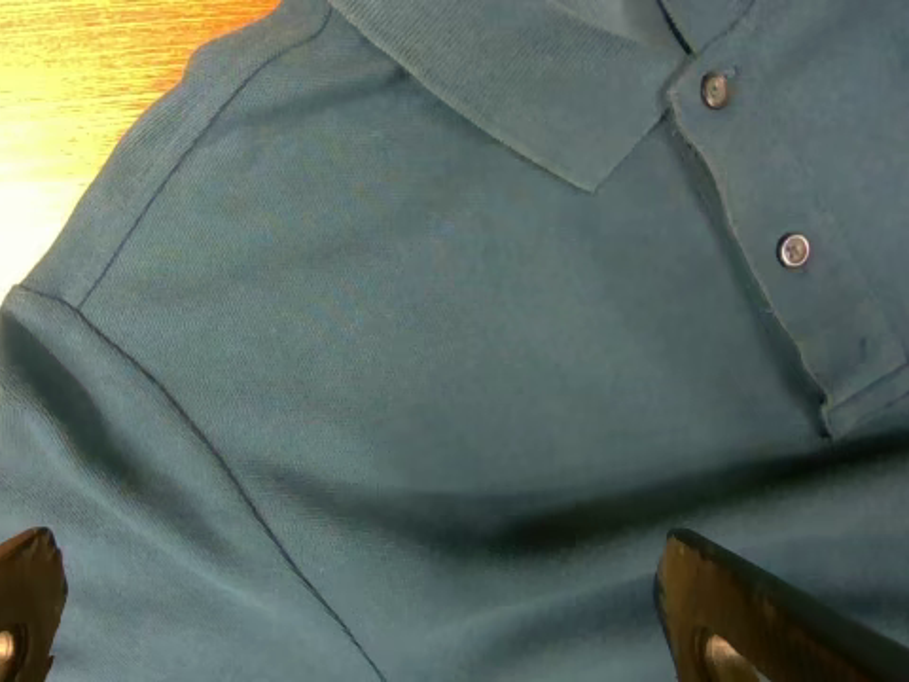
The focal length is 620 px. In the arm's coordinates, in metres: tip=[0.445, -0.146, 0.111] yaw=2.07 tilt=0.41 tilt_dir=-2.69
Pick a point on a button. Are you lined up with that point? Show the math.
Button: at (794, 245)
Going straight down, the gripper lands at: (355, 426)
Gap right in the picture ≈ 0.133 m
Gap up in the picture ≈ 0.060 m
Picture right, in the arm's axes = (cos(yaw), sin(yaw)) = (cos(2.07), sin(2.07)) = (-0.479, 0.878)
Picture up, in the arm's axes = (-sin(yaw), cos(yaw)) = (-0.878, -0.479)
Move = gap right * picture right + gap up * picture up = 0.133 * (-0.479, 0.878) + 0.060 * (-0.878, -0.479) = (-0.116, 0.088) m
Goal = tip + move = (0.445, -0.146) + (-0.116, 0.088) = (0.329, -0.058) m
Distance to move = sqrt((-0.116)^2 + 0.088^2) = 0.146 m
Lined up (within 0.02 m)? 0.146 >= 0.02, so no
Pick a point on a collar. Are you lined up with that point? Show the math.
Collar: at (546, 69)
Going straight down, the gripper lands at: (355, 426)
Gap right in the picture ≈ 0.059 m
Gap up in the picture ≈ 0.115 m
Picture right, in the arm's axes = (cos(yaw), sin(yaw)) = (cos(2.07), sin(2.07)) = (-0.479, 0.878)
Picture up, in the arm's axes = (-sin(yaw), cos(yaw)) = (-0.878, -0.479)
Move = gap right * picture right + gap up * picture up = 0.059 * (-0.479, 0.878) + 0.115 * (-0.878, -0.479) = (-0.129, -0.003) m
Goal = tip + move = (0.445, -0.146) + (-0.129, -0.003) = (0.316, -0.149) m
Distance to move = sqrt((-0.129)^2 + (-0.003)^2) = 0.129 m
Lined up (within 0.02 m)? 0.129 >= 0.02, so no
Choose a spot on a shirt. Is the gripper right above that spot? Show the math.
Shirt: at (428, 340)
Going straight down, the gripper lands at: (355, 426)
Gap right in the picture ≈ 0.025 m
Gap up in the picture ≈ 0.030 m
Picture right, in the arm's axes = (cos(yaw), sin(yaw)) = (cos(2.07), sin(2.07)) = (-0.479, 0.878)
Picture up, in the arm's axes = (-sin(yaw), cos(yaw)) = (-0.878, -0.479)
Move = gap right * picture right + gap up * picture up = 0.025 * (-0.479, 0.878) + 0.030 * (-0.878, -0.479) = (-0.038, 0.008) m
Goal = tip + move = (0.445, -0.146) + (-0.038, 0.008) = (0.407, -0.138) m
Distance to move = sqrt((-0.038)^2 + 0.008^2) = 0.039 m
Lined up (within 0.02 m)? 0.039 >= 0.02, so no
